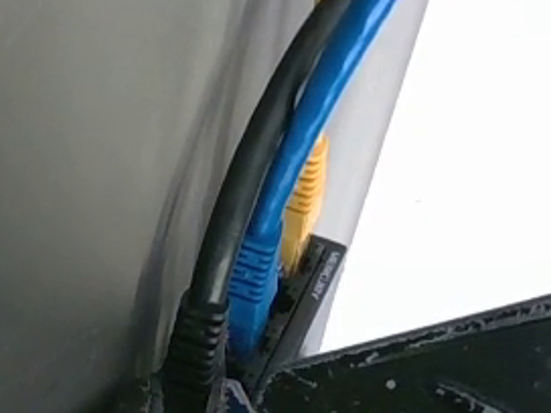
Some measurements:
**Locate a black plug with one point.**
(197, 361)

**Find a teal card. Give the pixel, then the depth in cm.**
Not in the image

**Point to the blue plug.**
(262, 262)

